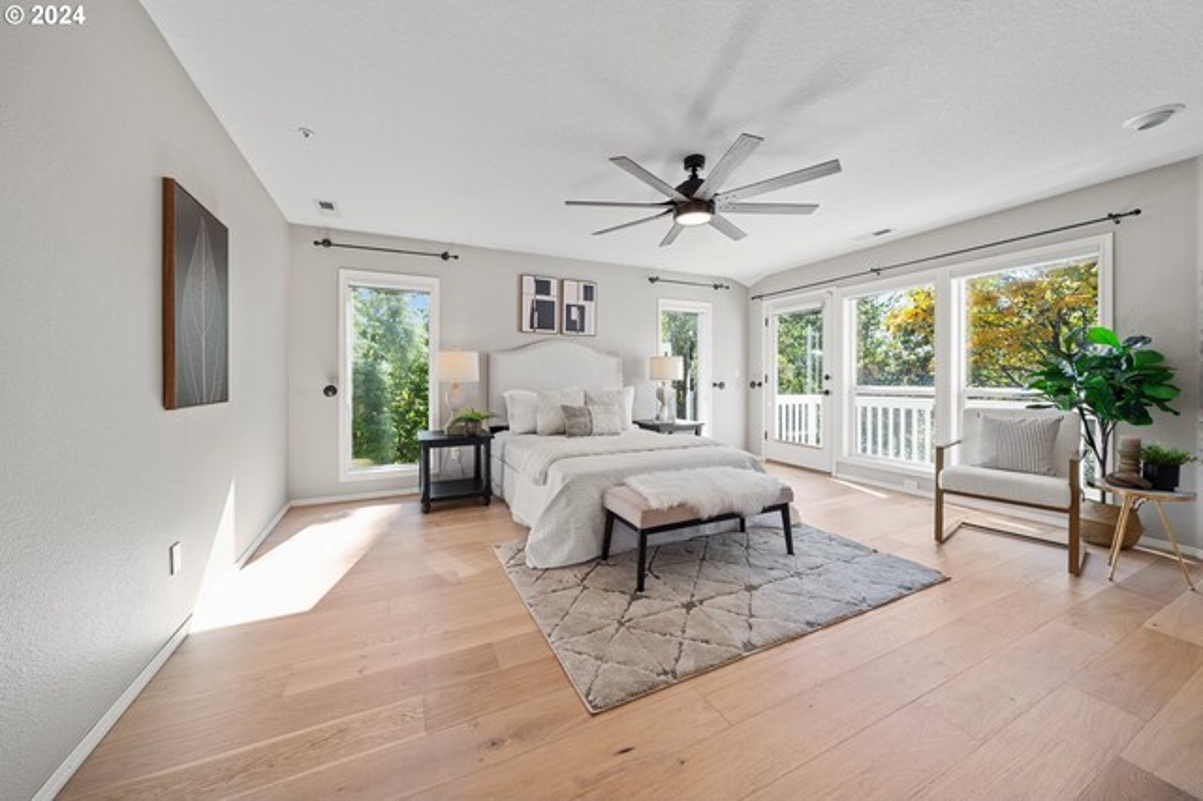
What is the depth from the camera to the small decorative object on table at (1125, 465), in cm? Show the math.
Edges: (1128, 436), (1128, 488)
Physical span across the view ≈ 31.2 cm
Span in pixels = 488 - 436 = 52 px
Focal length ≈ 440 px
Distance = focal length · physical span / span in pixels = 440 · 31.2 / 52 = 264.0 cm
